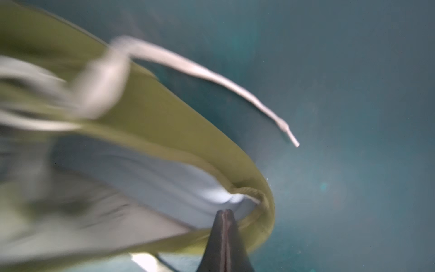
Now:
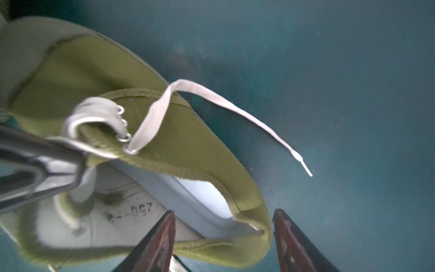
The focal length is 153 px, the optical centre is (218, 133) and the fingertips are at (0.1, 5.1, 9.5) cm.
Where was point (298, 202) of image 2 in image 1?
[289, 173]
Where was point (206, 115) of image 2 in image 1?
[177, 88]
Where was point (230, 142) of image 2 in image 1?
[210, 116]
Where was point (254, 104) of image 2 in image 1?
[228, 68]
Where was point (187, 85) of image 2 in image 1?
[147, 52]
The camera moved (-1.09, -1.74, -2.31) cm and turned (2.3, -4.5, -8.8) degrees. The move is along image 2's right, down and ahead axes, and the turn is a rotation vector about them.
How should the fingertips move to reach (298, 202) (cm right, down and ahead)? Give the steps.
Match in image 1: (289, 173)
Lens distortion: small
Corrected for the turn = (289, 173) rotated by (-2.3, 4.5, 8.8) degrees = (297, 193)
Disparity in y = 193 - 202 = -9 px, too small to triangulate
Depth ≈ 19.3 cm
Right of the camera ≈ 10.0 cm
Down from the camera ≈ 8.1 cm
Offset = (right, down, depth) - fingertips = (10.0, 8.1, 19.3) - (0.1, 5.1, 9.5) = (9.9, 3.0, 9.8) cm
Would closing now pinch that exact spot? no
